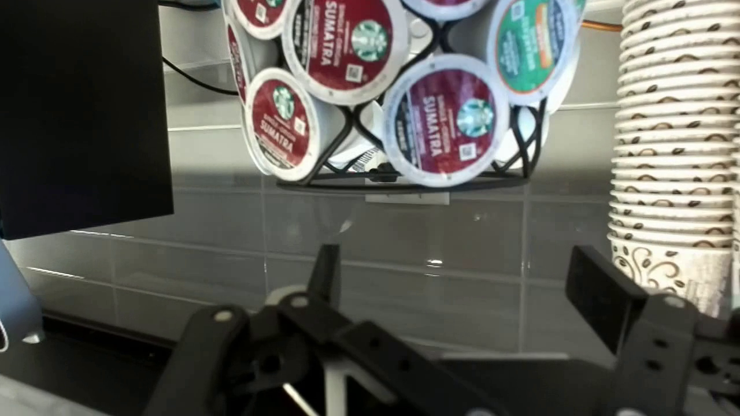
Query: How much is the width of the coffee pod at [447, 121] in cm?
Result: 4.8
